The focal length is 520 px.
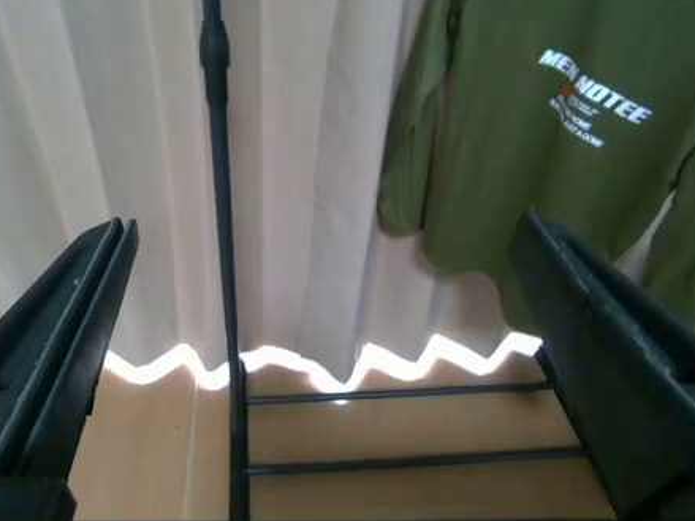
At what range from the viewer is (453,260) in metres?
0.922

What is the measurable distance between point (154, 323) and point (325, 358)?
1.276ft

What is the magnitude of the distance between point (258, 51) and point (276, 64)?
0.034 m

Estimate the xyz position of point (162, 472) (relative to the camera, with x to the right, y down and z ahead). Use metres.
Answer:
(-0.382, 0.437, 1.029)

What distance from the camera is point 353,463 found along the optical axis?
107.1cm

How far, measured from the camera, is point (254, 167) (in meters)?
0.906

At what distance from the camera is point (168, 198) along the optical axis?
0.894 metres

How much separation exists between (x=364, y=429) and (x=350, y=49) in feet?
2.571

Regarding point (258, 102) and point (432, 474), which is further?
point (432, 474)

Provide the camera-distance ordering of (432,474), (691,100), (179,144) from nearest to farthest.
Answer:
(691,100) < (179,144) < (432,474)

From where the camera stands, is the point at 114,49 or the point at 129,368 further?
the point at 129,368

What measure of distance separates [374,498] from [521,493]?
291 mm

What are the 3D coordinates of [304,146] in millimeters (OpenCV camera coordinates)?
(-76, -198, 885)

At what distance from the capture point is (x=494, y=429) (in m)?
1.166

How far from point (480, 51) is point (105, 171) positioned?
1.945ft

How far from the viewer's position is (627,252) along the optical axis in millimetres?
731

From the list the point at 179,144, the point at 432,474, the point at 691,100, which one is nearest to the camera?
the point at 691,100

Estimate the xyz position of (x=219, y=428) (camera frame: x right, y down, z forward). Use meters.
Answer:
(-0.283, 0.367, 1.114)

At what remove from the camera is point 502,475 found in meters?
1.091

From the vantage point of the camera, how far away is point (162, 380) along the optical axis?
1.190 metres

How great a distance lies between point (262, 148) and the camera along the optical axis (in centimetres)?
89.4

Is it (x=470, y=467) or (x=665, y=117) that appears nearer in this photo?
(x=665, y=117)

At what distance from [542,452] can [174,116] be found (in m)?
0.973
